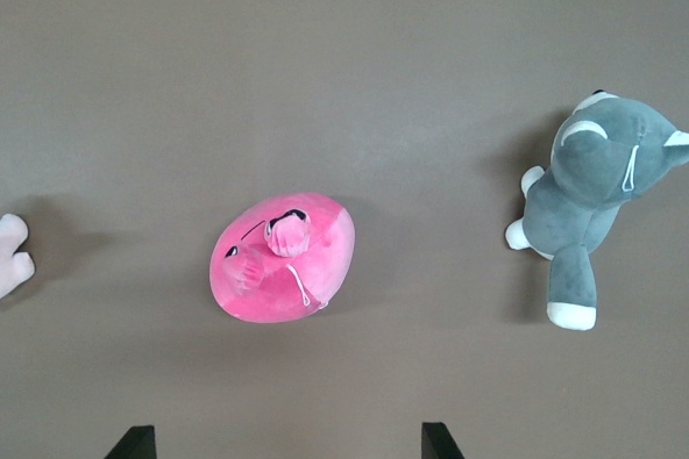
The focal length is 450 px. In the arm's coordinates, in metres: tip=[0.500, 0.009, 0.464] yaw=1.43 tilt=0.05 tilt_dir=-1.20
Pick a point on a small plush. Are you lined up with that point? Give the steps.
Small plush: pixel (282, 257)
Going straight down, the gripper lands at: (320, 277)
Offset right in the picture: about -0.039 m
Offset up in the picture: about 0.027 m
Picture right, in the arm's axes = (cos(yaw), sin(yaw)) = (cos(1.43), sin(1.43)) = (0.140, 0.990)
Picture up, in the arm's axes = (-sin(yaw), cos(yaw)) = (-0.990, 0.140)
Move = offset right * picture right + offset up * picture up = -0.039 * (0.140, 0.990) + 0.027 * (-0.990, 0.140) = (-0.032, -0.035) m
Goal = tip + move = (0.500, 0.009) + (-0.032, -0.035) = (0.468, -0.026) m
Length of the move = sqrt((-0.032)^2 + (-0.035)^2) = 0.047 m
Lined up (within 0.02 m)? 0.047 >= 0.02, so no
